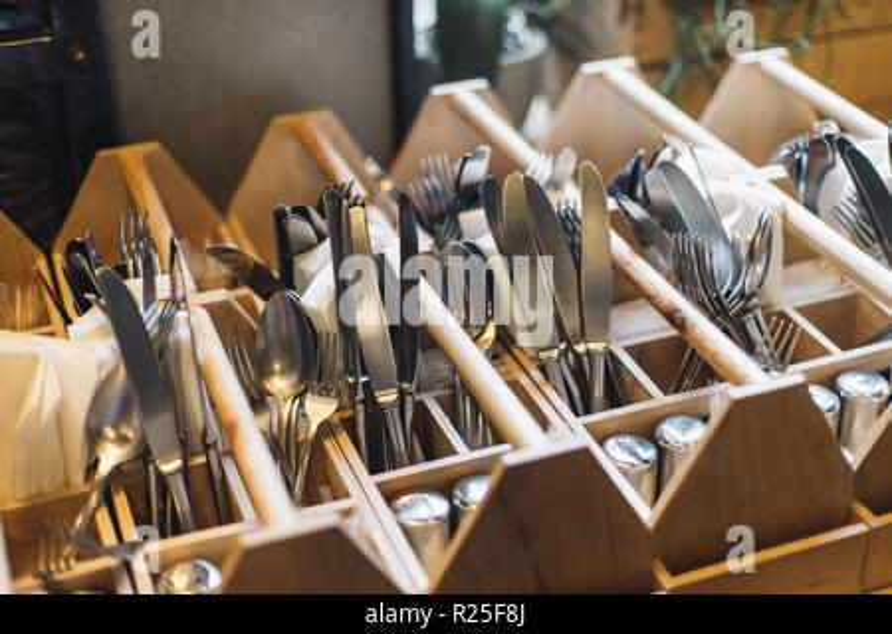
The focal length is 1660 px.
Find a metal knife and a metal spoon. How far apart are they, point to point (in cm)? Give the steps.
Metal knife: at (195, 391), depth ≈ 114.4 cm
Metal spoon: at (108, 440), depth ≈ 111.9 cm
Difference across the image ≈ 6.4 cm
Depth difference = 114.4 - 111.9 = 2.5 cm
Distance = √(difference across the image² + depth difference²) = √(6.4² + 2.5²) = 6.9 cm
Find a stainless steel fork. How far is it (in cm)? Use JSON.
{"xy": [318, 403], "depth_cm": 118.4}
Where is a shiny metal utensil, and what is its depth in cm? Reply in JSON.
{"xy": [347, 319], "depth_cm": 118.4}
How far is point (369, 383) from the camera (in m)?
1.206
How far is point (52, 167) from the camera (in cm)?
150.9
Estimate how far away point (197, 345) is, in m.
1.167
